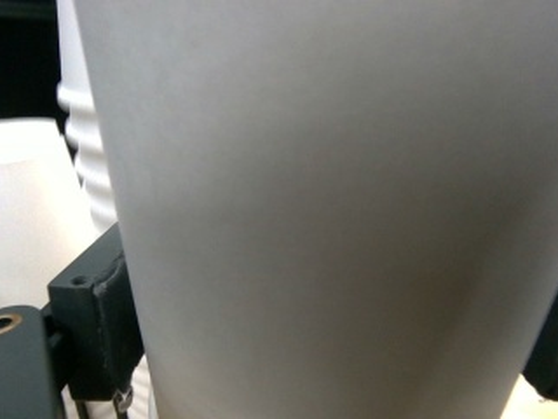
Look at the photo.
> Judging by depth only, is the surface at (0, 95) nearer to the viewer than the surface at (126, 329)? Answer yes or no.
No
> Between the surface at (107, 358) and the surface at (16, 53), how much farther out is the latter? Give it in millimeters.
1033mm
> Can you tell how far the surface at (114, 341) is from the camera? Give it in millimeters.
69mm
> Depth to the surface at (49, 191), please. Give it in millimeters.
223mm
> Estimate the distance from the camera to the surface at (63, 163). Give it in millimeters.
230mm
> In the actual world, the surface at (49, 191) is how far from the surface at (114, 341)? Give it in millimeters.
189mm
